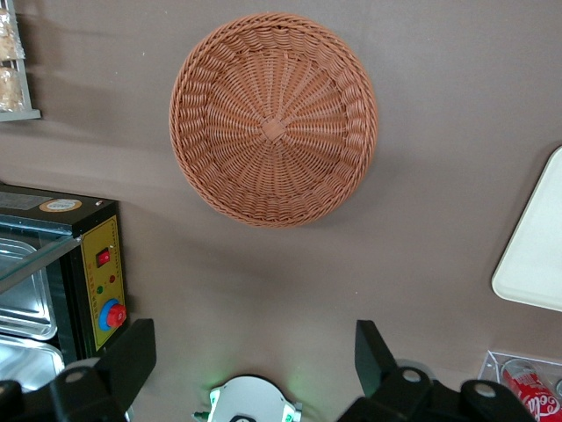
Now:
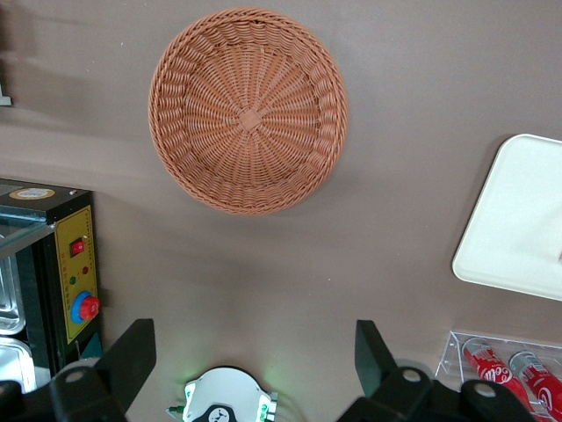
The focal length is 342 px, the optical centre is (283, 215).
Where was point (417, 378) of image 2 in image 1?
on the gripper
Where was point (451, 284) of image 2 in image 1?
[491, 301]
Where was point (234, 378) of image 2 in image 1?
[258, 387]
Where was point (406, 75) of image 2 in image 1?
[443, 78]
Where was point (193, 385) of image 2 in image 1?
[218, 392]
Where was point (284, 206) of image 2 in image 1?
[309, 219]
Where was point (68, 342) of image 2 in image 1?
[97, 349]
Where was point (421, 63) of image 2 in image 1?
[460, 64]
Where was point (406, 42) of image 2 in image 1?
[443, 42]
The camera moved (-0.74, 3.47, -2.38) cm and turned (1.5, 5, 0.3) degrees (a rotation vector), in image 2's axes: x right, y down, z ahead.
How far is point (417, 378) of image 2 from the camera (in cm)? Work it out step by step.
Match in image 1: it moves with the camera, so can't triangulate
Estimated depth: about 10.1 cm
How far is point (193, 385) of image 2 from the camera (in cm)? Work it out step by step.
Match in image 1: (218, 392)
Lens distortion: small
With the camera's turn undone = (218, 392) rotated by (-1.5, -5, -0.3) degrees = (186, 408)
Parallax in y = 408 - 385 = 23 px
Pixels from centre = 408 - 215 = 193 px
Depth = (focal length * move down - pixels from centre * move ahead) / parallax = (342 * 3.47 - 193 * (-2.38)) / 23 = (1186.74 - (-459.34)) / 23 = 1646.08 / 23 = 71.6 cm
